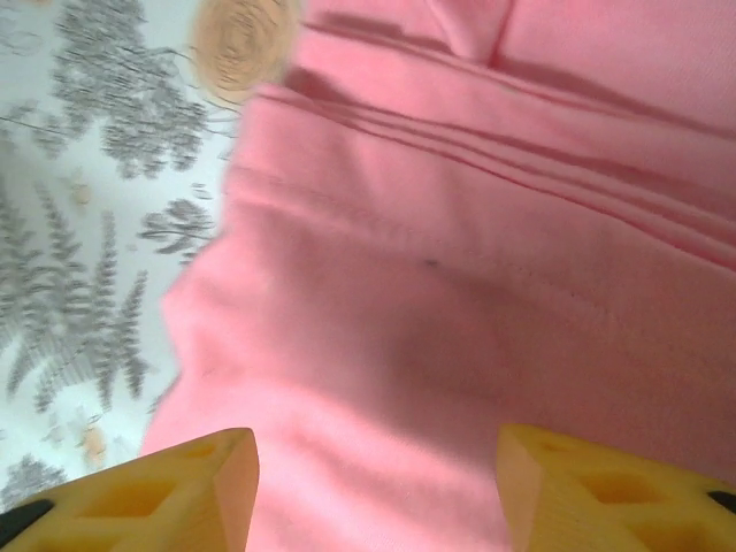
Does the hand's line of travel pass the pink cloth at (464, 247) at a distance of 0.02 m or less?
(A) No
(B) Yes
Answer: (A)
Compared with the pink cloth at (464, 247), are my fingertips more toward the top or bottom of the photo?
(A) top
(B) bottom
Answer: (B)
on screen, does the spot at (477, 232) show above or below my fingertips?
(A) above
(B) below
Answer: (A)
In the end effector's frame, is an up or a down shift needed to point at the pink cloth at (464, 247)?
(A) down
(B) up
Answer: (B)
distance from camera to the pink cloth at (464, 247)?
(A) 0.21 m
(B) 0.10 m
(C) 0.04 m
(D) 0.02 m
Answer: (B)
